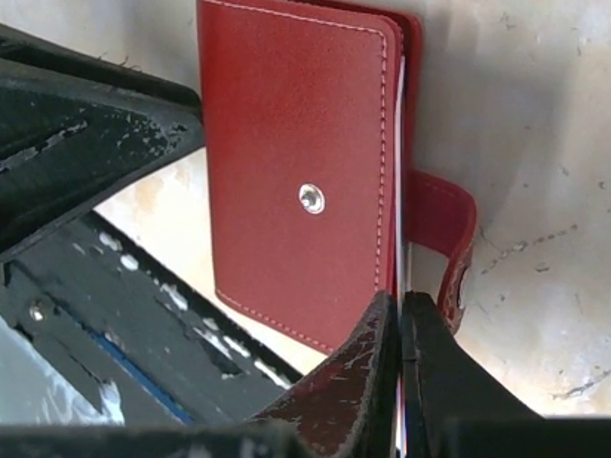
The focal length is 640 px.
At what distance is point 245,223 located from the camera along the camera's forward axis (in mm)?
204

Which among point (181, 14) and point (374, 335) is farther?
point (181, 14)

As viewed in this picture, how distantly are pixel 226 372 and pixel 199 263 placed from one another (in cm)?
4.8

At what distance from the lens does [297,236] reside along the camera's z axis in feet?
0.62

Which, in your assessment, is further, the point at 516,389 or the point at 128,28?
the point at 128,28

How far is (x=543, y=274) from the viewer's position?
15.7cm

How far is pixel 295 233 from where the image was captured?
18.9cm

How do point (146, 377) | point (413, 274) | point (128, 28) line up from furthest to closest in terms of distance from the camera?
1. point (146, 377)
2. point (128, 28)
3. point (413, 274)

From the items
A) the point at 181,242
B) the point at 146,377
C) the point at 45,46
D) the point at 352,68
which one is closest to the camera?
the point at 352,68

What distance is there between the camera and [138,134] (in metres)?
0.21

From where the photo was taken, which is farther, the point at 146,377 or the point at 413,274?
the point at 146,377

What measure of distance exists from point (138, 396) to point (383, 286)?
0.20m

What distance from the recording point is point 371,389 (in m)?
0.09

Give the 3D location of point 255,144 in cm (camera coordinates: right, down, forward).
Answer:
(-1.3, -2.4, 18.8)

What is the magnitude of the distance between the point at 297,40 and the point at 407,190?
0.154 ft

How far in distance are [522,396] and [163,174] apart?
161mm

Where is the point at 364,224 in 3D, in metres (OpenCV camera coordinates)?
(0.016, -0.001, 0.169)

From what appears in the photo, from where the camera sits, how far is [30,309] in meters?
0.39

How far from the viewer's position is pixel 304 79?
6.57 inches

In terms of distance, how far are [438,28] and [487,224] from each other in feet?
0.17

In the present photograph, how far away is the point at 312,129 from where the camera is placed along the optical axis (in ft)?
0.56

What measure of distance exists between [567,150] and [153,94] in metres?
0.13

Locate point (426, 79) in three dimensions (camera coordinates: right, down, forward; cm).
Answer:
(3.1, -3.9, 16.3)
